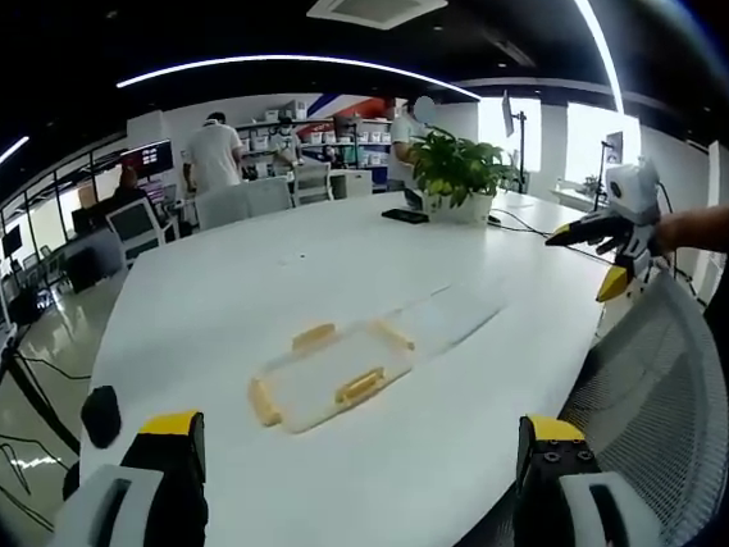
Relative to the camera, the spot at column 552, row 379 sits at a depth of 26.3 centimeters.
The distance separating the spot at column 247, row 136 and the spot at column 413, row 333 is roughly 628.5 centimeters.
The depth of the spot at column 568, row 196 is 240.1 centimeters.
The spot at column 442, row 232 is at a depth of 78.7 centimeters.
